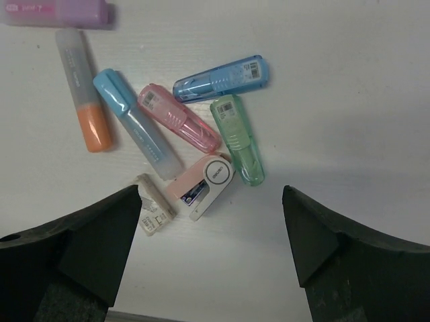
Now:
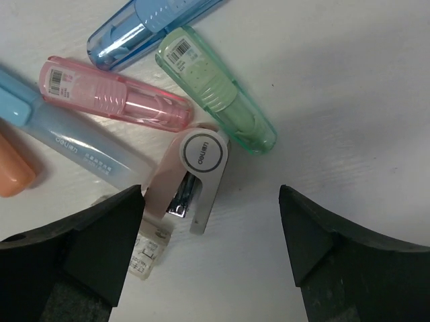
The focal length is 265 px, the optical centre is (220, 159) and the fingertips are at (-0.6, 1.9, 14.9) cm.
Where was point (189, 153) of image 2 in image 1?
[209, 169]
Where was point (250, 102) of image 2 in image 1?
[255, 151]
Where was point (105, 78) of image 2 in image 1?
[176, 107]
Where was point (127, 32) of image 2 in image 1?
[200, 85]
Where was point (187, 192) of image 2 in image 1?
[198, 191]
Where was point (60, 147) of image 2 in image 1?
[134, 135]
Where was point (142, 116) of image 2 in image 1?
[189, 136]
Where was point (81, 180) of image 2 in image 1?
[136, 158]
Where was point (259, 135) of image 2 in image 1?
[254, 174]
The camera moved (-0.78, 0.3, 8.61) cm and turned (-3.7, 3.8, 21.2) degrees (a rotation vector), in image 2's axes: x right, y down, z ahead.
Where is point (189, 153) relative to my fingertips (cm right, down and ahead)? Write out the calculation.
Match in image 1: (209, 169)
Lens distortion: small
Without the rotation = (209, 169) rotated by (3.7, -3.8, -21.2) degrees = (193, 159)
Disparity in y = 159 - 153 = 6 px, too small to triangulate
Depth ≈ 14.0 cm
Right of the camera = (x - centre x) · depth / focal length = (189 - 220) · 14.0 / 265 = -1.6 cm
Down from the camera = (y - centre y) · depth / focal length = (153 - 159) · 14.0 / 265 = -0.3 cm
From the fingertips = (right, down, depth) - fingertips = (-1.6, -0.3, 14.0) - (-0.6, 1.9, 14.9) = (-1.0, -2.2, -0.9) cm
If I closed now, would that point be between the fingertips? no
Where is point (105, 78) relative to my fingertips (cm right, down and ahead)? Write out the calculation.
Match in image 1: (176, 107)
Lens distortion: small
Without the rotation = (176, 107) rotated by (3.7, -3.8, -21.2) degrees = (138, 112)
Disparity in y = 112 - 78 = 34 px
Pixels from centre = 112 - 159 = -47 px
Depth = (focal length · move down - pixels from centre · move ahead) / disparity = (265 · 0.3 - (-47) · 8.61) / 34 = (79.5 - (-404.67)) / 34 = 484.17 / 34 = 14.2 cm
Right of the camera = (x - centre x) · depth / focal length = (105 - 220) · 14.2 / 265 = -6.2 cm
Down from the camera = (y - centre y) · depth / focal length = (78 - 159) · 14.2 / 265 = -4.3 cm
From the fingertips = (right, down, depth) - fingertips = (-6.2, -4.3, 14.2) - (-0.6, 1.9, 14.9) = (-5.6, -6.2, -0.7) cm
If I closed now, would that point be between the fingertips? no
